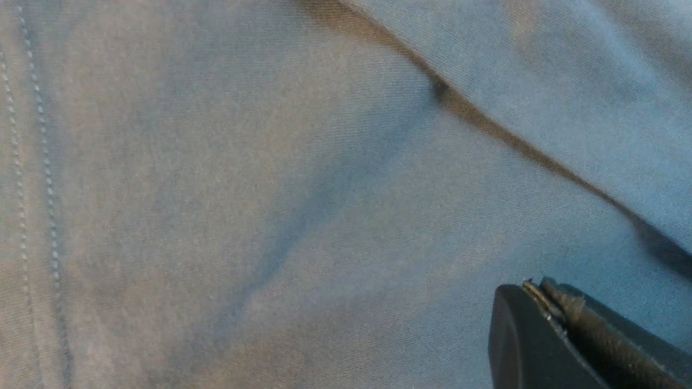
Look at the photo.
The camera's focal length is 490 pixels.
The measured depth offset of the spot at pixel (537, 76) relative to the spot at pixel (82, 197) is 5.2 cm.
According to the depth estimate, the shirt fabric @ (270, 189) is 15.1 cm from the camera.
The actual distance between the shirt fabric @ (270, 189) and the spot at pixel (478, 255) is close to 8.2 cm.
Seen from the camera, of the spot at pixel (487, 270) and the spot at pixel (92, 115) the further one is the spot at pixel (487, 270).
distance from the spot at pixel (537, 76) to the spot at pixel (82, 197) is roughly 15.9 cm
